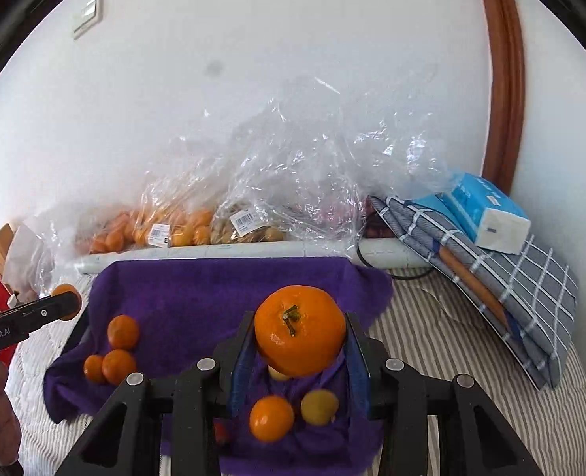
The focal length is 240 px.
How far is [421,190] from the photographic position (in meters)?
0.206

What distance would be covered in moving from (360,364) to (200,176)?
37.1cm

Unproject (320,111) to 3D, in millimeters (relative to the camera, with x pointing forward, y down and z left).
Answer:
(237, -137, -29)

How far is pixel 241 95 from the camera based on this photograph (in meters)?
0.338

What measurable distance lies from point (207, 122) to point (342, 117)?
0.782ft

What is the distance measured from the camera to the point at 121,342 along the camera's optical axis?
7.65 inches

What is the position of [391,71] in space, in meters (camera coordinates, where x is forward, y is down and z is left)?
(0.310, -0.280, -0.159)

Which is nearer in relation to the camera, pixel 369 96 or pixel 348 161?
pixel 348 161

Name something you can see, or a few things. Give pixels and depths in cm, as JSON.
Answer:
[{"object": "folded checked cloth", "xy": [492, 264], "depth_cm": 18.0}, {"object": "stem", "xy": [294, 313], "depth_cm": 9.2}, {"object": "blue tissue pack", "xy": [485, 212], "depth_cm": 21.9}]

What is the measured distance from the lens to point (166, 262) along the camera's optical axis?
0.915 feet

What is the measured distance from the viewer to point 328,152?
0.260 metres

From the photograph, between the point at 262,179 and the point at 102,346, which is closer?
the point at 102,346

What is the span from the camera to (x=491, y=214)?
0.707ft

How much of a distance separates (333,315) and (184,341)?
18.5 centimetres

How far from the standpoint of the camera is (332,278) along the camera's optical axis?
243 millimetres

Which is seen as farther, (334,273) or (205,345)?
(334,273)

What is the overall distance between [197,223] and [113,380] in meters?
0.252

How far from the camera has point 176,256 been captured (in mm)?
285
